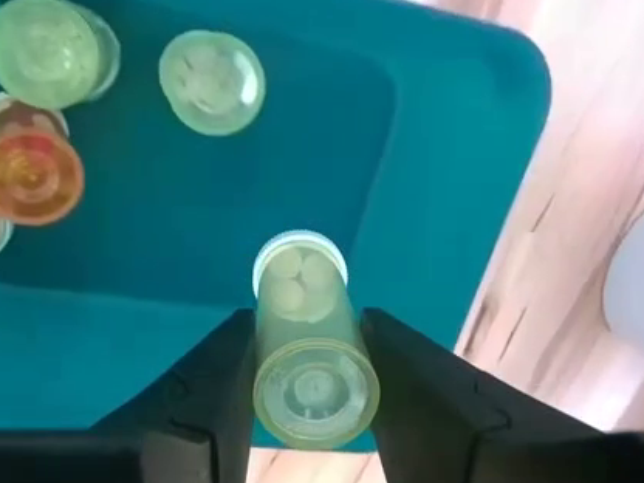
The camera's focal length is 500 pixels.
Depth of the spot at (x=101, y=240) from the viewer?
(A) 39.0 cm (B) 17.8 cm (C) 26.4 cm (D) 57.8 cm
(B) 17.8 cm
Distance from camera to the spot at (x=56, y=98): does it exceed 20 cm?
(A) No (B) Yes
(A) No
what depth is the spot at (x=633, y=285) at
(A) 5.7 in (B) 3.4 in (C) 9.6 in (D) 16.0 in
(C) 9.6 in
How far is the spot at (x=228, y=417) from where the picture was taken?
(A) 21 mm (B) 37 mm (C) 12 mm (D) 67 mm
(D) 67 mm
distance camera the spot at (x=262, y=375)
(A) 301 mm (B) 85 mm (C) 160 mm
(B) 85 mm
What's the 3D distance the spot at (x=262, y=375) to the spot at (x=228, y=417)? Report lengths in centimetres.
1.9 cm
